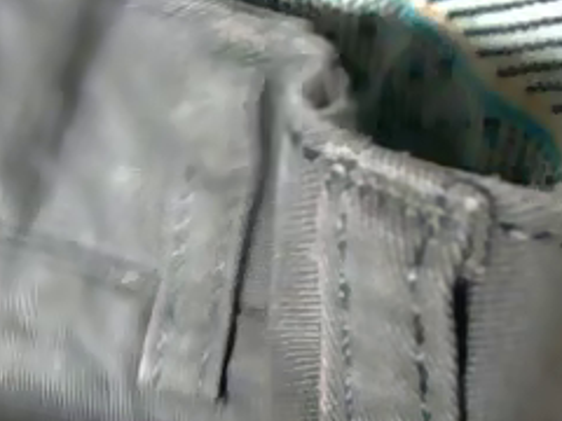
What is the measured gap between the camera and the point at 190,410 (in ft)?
0.581

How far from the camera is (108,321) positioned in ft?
0.602

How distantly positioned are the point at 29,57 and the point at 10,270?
50 mm

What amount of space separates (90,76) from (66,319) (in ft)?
0.188

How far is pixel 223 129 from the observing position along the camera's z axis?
0.586 feet

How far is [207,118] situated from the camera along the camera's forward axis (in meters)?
0.179

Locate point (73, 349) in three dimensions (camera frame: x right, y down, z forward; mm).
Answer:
(-48, 33, 185)

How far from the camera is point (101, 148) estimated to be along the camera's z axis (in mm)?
185

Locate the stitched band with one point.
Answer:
(389, 403)

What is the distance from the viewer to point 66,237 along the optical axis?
0.609ft

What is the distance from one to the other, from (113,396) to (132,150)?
5.7 centimetres

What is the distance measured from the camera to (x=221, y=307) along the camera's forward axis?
6.92 inches

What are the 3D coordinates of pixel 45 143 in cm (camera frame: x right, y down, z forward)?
(-5.4, -1.6, 18.6)

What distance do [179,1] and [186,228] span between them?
5.3 centimetres

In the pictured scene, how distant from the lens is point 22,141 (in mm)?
186
